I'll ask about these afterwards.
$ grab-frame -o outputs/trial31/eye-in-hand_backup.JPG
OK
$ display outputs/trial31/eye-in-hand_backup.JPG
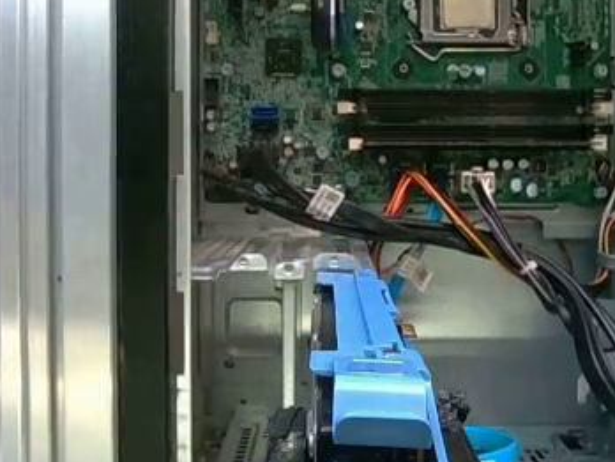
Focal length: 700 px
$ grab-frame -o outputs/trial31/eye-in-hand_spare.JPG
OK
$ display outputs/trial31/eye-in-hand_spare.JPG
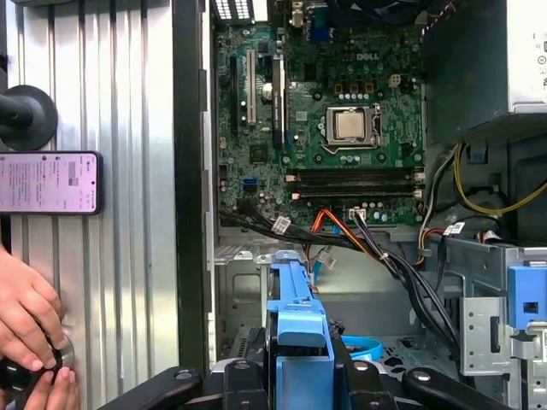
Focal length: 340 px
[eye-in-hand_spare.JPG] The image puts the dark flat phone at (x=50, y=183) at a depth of 41.5 centimetres.
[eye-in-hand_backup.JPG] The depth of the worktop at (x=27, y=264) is 44.5 centimetres.
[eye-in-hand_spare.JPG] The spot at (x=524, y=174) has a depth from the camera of 38.2 centimetres.
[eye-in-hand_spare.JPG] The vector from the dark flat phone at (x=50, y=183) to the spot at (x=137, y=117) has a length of 13.4 centimetres.
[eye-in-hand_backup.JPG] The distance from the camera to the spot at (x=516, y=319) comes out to 44.0 centimetres.
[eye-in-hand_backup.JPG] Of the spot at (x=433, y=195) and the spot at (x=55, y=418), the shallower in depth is the spot at (x=433, y=195).
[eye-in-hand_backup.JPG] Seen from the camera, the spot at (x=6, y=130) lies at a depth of 43.5 centimetres.
